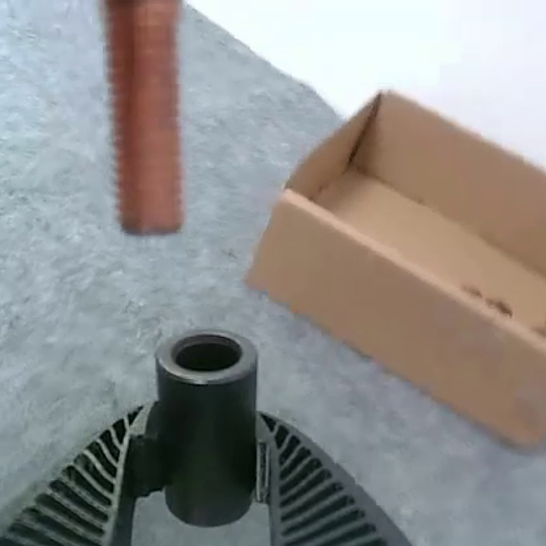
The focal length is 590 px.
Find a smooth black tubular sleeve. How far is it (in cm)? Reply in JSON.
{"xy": [204, 361], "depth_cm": 13.0}
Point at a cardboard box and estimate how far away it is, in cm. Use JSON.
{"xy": [434, 250], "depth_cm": 43.2}
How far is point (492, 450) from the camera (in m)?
0.327
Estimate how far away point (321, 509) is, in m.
0.096
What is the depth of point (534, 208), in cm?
43.3
